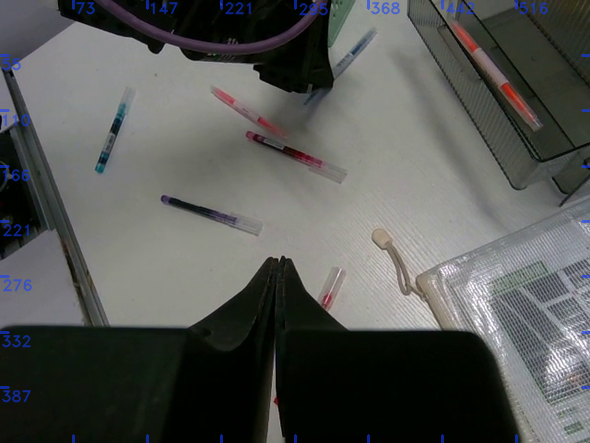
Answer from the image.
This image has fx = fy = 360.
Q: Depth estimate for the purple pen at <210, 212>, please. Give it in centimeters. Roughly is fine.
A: 43cm
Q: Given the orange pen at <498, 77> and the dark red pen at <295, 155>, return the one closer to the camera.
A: the orange pen
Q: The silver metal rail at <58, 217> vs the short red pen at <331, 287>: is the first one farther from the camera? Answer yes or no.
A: yes
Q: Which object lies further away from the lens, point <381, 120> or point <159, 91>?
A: point <159, 91>
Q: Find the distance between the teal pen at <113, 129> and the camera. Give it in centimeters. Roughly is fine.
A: 52cm
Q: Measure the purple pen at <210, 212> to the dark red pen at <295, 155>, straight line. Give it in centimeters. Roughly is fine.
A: 12cm
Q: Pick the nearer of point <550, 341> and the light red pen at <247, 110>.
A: point <550, 341>
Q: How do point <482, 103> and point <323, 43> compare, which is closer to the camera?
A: point <482, 103>
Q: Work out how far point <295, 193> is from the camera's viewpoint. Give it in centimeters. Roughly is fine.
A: 42cm
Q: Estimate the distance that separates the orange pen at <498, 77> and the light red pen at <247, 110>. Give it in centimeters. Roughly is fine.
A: 29cm
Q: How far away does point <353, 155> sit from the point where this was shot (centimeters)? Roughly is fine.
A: 42cm
